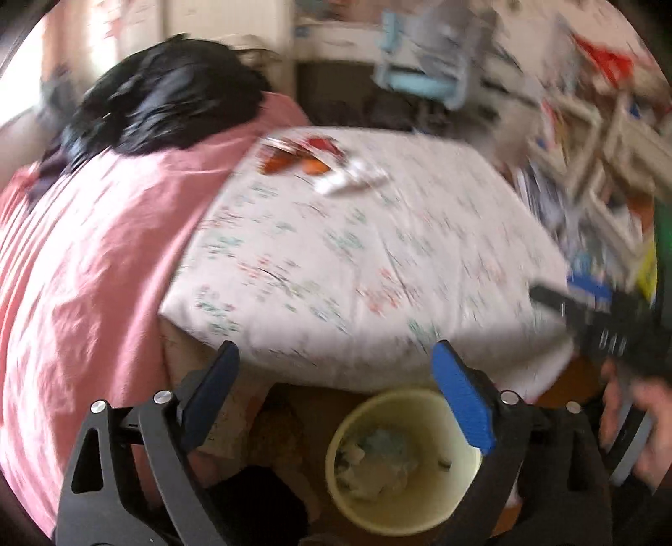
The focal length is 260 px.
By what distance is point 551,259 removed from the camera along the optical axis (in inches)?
10.26

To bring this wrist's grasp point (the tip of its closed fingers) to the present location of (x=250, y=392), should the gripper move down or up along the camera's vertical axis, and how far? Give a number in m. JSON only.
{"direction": "down", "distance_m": 0.142}

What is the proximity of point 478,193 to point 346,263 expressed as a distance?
0.932ft

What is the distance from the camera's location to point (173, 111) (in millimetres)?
394

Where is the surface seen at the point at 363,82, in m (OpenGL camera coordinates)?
(0.191, 1.254, -1.363)

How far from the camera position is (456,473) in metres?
0.281

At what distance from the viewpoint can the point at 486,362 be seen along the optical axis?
0.794 feet

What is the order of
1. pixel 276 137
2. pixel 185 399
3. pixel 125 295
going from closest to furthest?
pixel 185 399 → pixel 125 295 → pixel 276 137

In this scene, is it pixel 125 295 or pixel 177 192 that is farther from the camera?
pixel 177 192

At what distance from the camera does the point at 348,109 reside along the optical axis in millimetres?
1454

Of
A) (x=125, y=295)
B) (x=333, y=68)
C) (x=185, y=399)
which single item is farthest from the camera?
(x=333, y=68)

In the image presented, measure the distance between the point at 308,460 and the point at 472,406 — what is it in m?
0.473

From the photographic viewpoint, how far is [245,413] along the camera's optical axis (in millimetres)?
312

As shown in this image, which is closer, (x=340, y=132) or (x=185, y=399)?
(x=185, y=399)

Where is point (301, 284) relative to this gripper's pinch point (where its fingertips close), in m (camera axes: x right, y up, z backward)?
(-0.029, 0.025, -0.098)

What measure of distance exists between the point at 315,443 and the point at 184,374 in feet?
1.141

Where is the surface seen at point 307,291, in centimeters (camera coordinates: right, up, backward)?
(-2.3, -1.6, -22.4)

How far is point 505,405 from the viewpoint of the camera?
0.205ft

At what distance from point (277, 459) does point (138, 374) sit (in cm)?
36.3

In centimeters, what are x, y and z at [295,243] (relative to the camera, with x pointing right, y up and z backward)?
(-4.0, 3.1, -26.7)

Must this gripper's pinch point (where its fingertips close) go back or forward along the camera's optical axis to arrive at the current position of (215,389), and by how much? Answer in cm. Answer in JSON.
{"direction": "back", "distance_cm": 4.7}

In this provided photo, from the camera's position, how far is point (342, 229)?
0.940 ft

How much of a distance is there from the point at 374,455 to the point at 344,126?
1541 millimetres

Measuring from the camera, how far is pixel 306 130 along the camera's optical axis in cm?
51.8

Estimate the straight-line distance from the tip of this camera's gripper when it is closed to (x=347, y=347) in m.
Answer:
0.088

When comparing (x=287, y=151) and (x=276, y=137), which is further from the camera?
(x=276, y=137)

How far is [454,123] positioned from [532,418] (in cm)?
153.0
